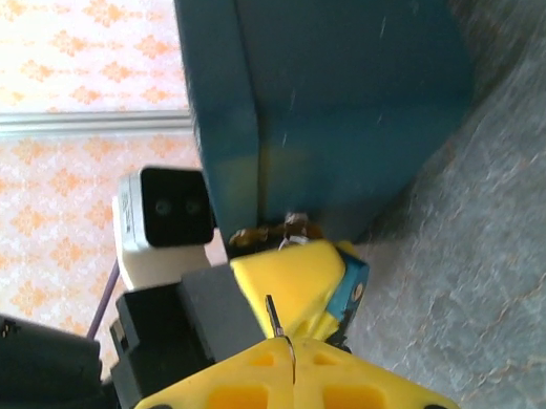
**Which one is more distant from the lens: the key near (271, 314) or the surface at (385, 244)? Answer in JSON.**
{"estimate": "surface at (385, 244)"}

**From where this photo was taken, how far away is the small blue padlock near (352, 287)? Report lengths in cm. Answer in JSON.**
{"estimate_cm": 15}

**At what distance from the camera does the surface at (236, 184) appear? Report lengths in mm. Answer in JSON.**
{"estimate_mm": 127}

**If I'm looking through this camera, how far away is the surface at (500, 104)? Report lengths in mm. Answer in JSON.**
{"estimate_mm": 134}

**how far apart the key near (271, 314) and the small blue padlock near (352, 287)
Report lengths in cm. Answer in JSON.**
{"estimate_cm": 3}

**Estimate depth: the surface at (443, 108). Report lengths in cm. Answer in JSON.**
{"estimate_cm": 11}

